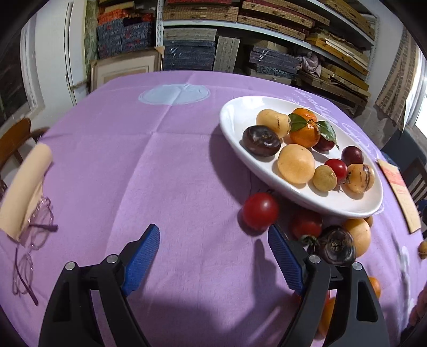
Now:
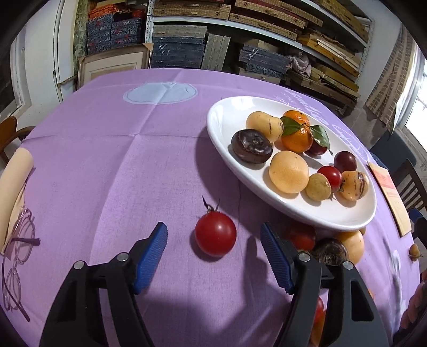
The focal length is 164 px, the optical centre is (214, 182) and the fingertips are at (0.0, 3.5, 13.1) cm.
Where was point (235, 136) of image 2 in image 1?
[246, 131]
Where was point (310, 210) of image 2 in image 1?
[317, 198]
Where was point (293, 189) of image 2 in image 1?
[300, 179]
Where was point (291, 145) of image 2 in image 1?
[299, 140]
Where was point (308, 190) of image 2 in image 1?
[315, 180]
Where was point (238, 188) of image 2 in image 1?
[249, 178]
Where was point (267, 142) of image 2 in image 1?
[275, 136]
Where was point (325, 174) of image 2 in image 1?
[331, 166]
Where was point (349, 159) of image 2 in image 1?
[356, 153]
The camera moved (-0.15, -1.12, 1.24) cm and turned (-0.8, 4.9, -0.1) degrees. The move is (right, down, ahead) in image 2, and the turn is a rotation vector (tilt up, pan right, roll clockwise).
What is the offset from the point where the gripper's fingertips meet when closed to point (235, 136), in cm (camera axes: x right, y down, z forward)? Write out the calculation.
Same point in image 1: (246, 131)
Lens distortion: small
With the camera's turn undone = (246, 131) rotated by (0.8, -4.9, 0.1) degrees = (232, 129)
Shift in y = 129 - 136 = -7 px, too small to triangulate
Depth ≈ 16.2 cm
Right of the camera ≈ 2.1 cm
Down from the camera ≈ -4.7 cm
From the fingertips = (right, down, depth) - fingertips = (2.1, -4.7, 16.2) - (0.0, 3.5, 13.1) = (2.1, -8.2, 3.1) cm
Between the fingers? no
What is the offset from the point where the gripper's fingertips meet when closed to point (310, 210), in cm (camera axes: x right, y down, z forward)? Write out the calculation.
Same point in image 1: (317, 198)
Lens distortion: too large to triangulate
Depth ≈ 14.3 cm
Right of the camera ≈ 9.6 cm
Down from the camera ≈ 2.8 cm
From the fingertips = (right, down, depth) - fingertips = (9.6, 2.8, 14.3) - (0.0, 3.5, 13.1) = (9.6, -0.7, 1.2) cm
Between the fingers? no
